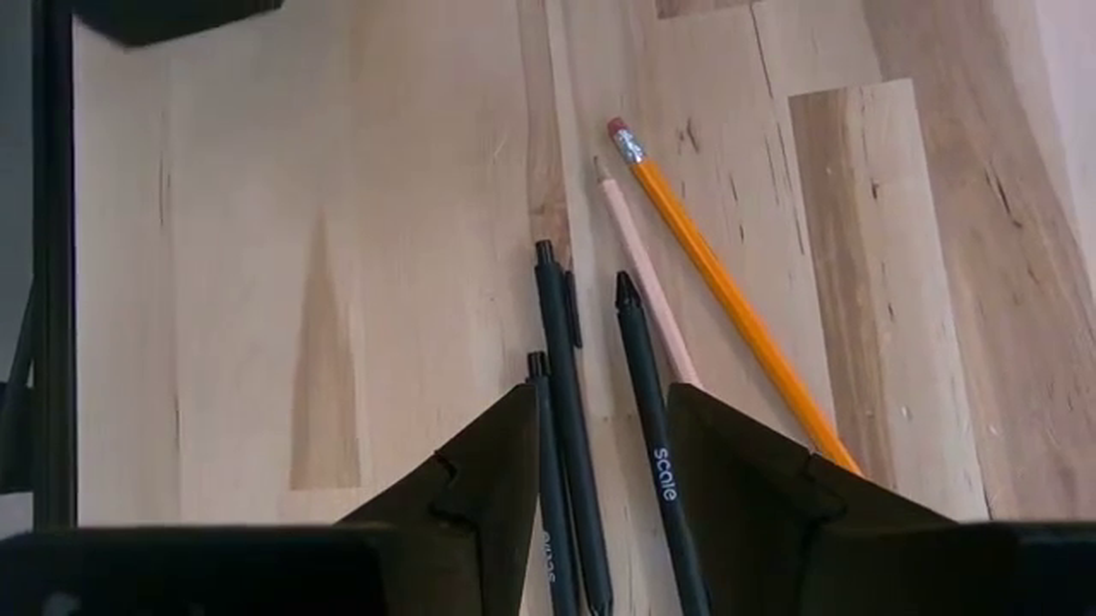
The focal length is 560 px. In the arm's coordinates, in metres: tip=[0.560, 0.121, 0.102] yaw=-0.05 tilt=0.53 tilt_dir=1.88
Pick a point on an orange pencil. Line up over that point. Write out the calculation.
Orange pencil: pixel (728, 291)
Where the gripper would land: (641, 396)
Error right in the picture ≈ 0.032 m
Error up in the picture ≈ 0.038 m
Picture right, in the arm's axes = (cos(yaw), sin(yaw)) = (cos(-0.05), sin(-0.05)) = (0.999, -0.050)
Picture up, in the arm's axes = (-sin(yaw), cos(yaw)) = (0.050, 0.999)
Move = error right · picture right + error up · picture up = 0.032 · (0.999, -0.050) + 0.038 · (0.050, 0.999) = (0.034, 0.036) m
Target = tip + move = (0.560, 0.121) + (0.034, 0.036) = (0.594, 0.157) m
Length of the move = √(0.034² + 0.036²) = 0.050 m
Lined up before moving (within 0.02 m)? 0.050 ≥ 0.02, so no
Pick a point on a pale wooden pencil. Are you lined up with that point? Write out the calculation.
Pale wooden pencil: pixel (649, 283)
Where the gripper would land: (641, 396)
Error right in the picture ≈ 0.003 m
Error up in the picture ≈ 0.042 m
Picture right, in the arm's axes = (cos(yaw), sin(yaw)) = (cos(-0.05), sin(-0.05)) = (0.999, -0.050)
Picture up, in the arm's axes = (-sin(yaw), cos(yaw)) = (0.050, 0.999)
Move = error right · picture right + error up · picture up = 0.003 · (0.999, -0.050) + 0.042 · (0.050, 0.999) = (0.005, 0.042) m
Target = tip + move = (0.560, 0.121) + (0.005, 0.042) = (0.565, 0.163) m
Length of the move = √(0.005² + 0.042²) = 0.042 m
Lined up (within 0.02 m)? 0.042 ≥ 0.02, so no
